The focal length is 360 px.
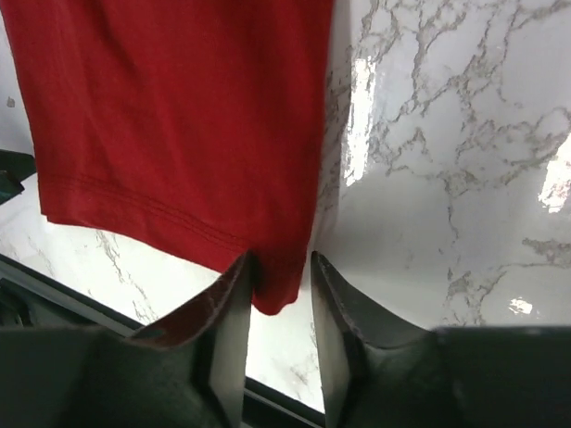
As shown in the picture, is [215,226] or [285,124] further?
[215,226]

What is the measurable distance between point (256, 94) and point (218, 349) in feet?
0.32

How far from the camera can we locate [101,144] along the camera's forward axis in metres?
0.19

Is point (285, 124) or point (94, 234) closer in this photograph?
point (285, 124)

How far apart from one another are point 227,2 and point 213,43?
0.048 ft

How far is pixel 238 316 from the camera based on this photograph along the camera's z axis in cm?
8.8

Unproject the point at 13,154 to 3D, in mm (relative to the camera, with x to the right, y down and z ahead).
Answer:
(-176, -39, 232)

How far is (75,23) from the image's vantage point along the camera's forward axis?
0.16 meters

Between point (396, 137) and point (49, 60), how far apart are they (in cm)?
18.9

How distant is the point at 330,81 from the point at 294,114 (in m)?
0.02

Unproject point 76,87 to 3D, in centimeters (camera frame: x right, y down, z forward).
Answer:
(-10.6, -6.4, 18.3)

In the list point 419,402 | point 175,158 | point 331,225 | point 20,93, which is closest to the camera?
point 419,402

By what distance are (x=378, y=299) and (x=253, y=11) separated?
11.6cm

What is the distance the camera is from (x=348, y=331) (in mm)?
73

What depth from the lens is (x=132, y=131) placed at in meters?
0.17

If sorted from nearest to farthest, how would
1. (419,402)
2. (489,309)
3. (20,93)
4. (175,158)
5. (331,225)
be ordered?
(419,402)
(489,309)
(331,225)
(175,158)
(20,93)

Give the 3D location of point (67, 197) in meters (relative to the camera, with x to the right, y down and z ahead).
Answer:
(-0.133, -0.010, 0.219)

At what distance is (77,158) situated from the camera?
0.673 feet

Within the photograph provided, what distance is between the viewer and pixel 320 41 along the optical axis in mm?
118

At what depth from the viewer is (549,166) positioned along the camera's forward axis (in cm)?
10.1

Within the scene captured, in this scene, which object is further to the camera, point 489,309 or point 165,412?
point 489,309

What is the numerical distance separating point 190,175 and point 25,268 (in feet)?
0.84

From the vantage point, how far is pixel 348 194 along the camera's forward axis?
5.33 inches
